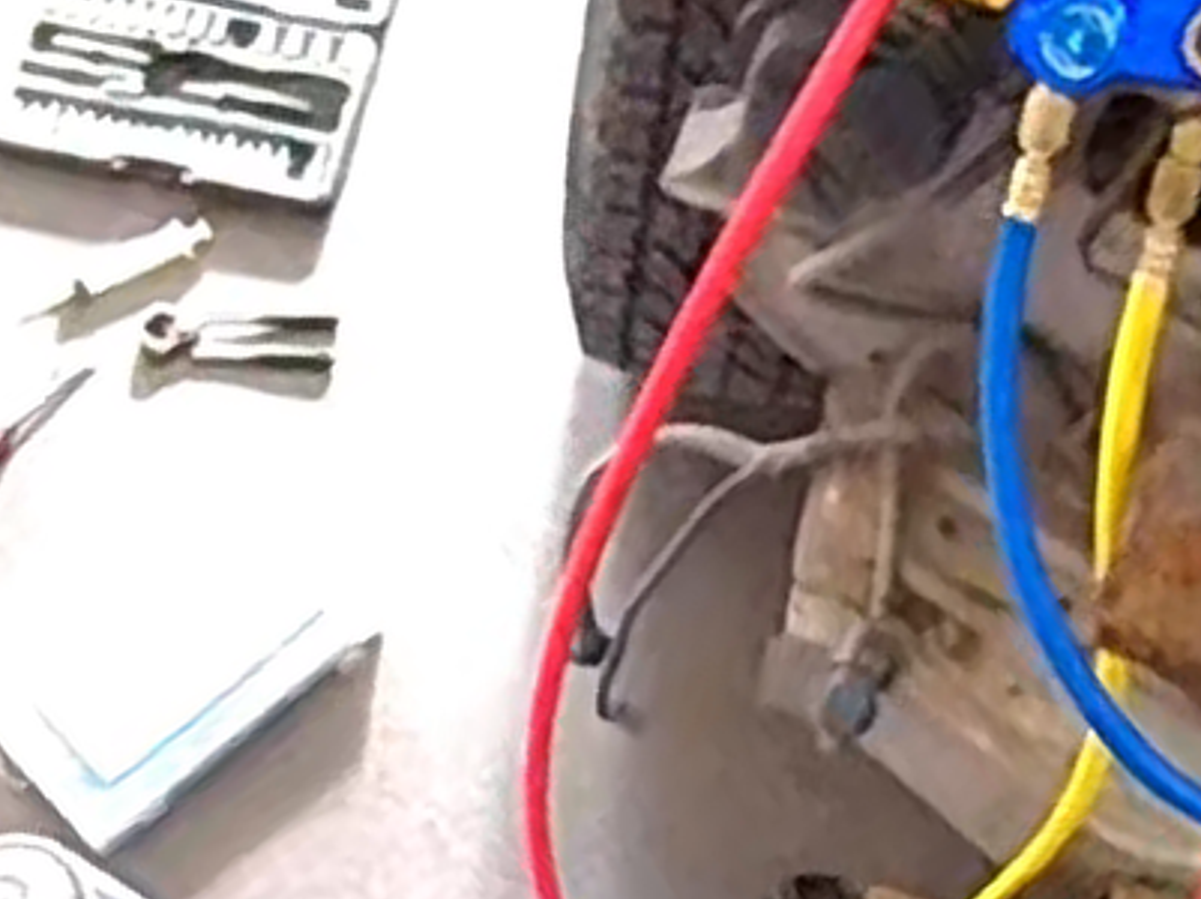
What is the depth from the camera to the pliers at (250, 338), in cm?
160.4
